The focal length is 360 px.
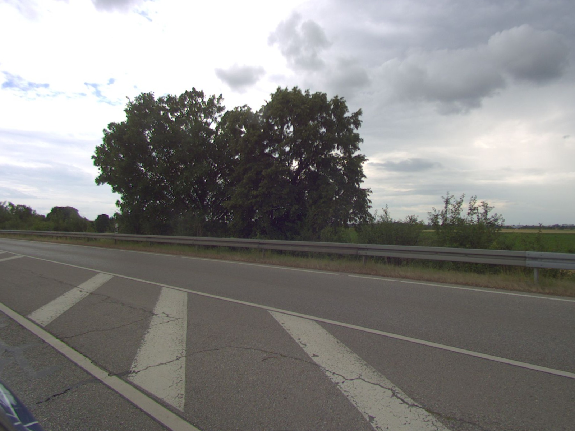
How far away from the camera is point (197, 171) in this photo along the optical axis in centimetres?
2037

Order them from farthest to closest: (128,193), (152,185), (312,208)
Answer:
(128,193)
(152,185)
(312,208)

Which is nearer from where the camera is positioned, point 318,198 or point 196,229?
point 318,198

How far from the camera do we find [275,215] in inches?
667

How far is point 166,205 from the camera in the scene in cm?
2194

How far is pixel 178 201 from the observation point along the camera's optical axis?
21.5 meters

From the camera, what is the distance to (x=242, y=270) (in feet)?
33.4

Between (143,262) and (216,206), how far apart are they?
12.8m

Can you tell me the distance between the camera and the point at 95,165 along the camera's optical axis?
946 inches

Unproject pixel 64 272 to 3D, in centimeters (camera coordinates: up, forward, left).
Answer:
(-159, 1023, 638)

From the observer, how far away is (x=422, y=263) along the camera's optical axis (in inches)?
435

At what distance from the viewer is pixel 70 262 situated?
1266cm

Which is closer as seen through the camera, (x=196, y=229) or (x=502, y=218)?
(x=502, y=218)

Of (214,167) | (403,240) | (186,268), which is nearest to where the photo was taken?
(186,268)

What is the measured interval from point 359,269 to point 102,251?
13562 millimetres

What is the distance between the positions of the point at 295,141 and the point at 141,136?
928cm

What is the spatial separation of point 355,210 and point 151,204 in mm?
14591

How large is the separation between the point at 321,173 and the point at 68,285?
11996mm

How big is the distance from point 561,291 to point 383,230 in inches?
236

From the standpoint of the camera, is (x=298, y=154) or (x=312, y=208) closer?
(x=312, y=208)

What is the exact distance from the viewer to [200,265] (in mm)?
11300

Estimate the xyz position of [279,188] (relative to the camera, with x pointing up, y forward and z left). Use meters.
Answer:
(1.27, 17.05, 0.38)

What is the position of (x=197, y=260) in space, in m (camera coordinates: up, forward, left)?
(-1.60, 13.22, 3.31)
